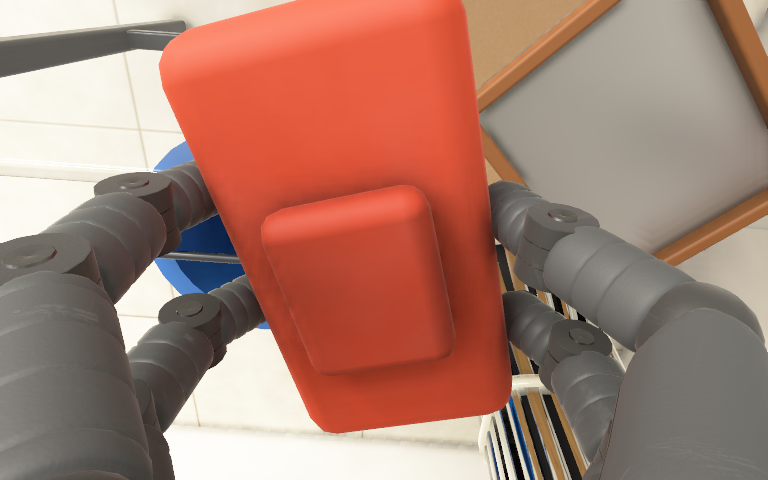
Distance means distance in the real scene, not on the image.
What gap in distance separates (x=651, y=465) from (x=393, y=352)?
7.1 cm

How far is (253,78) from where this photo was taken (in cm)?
9.4

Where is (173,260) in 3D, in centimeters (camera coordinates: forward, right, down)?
(88.0, -41.5, 4.0)

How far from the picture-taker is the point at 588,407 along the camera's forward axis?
104 millimetres

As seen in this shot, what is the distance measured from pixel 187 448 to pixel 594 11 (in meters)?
1.753

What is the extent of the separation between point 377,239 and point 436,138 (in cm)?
2.6

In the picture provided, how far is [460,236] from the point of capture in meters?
0.110

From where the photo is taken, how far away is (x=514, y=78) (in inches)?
12.05

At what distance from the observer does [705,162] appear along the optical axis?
0.346 metres

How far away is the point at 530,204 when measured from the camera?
4.32 inches

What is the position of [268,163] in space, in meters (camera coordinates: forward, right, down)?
(0.103, -0.027, -0.018)

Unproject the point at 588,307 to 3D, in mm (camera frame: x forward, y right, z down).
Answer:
(89, 41, 13)

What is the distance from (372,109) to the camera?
96mm

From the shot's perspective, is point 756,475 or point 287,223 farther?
point 287,223

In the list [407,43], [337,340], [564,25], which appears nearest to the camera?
[407,43]

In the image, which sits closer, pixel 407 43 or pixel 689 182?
pixel 407 43

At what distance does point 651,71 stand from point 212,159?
0.328 metres

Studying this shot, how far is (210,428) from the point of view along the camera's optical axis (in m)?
1.638

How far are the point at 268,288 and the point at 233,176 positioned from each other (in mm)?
32

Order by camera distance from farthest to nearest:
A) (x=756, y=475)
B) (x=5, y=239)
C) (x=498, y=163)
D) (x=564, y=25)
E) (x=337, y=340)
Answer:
(x=5, y=239), (x=498, y=163), (x=564, y=25), (x=337, y=340), (x=756, y=475)

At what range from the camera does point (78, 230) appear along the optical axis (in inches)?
3.21

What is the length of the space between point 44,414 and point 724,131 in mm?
421

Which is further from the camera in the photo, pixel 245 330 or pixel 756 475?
pixel 245 330
